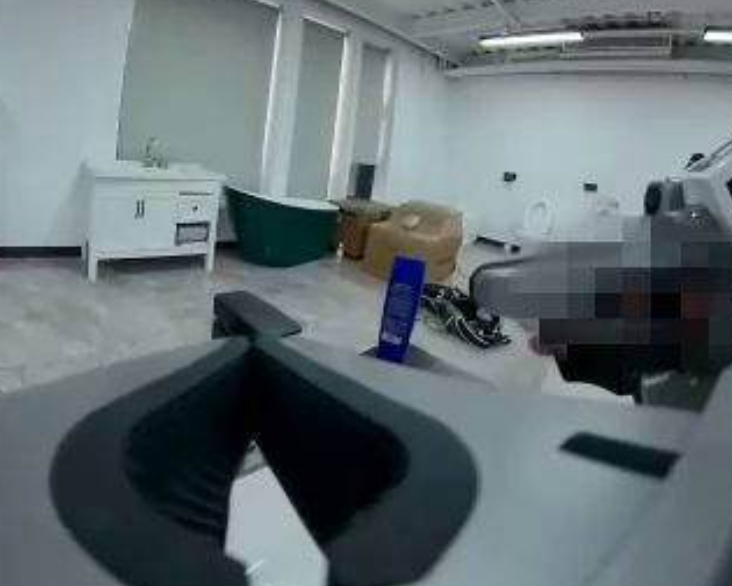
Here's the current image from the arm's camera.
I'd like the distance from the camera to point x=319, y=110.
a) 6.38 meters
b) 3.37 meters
b)
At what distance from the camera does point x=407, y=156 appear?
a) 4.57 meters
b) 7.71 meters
a)
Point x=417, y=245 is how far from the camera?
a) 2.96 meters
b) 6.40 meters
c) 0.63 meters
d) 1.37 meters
a)
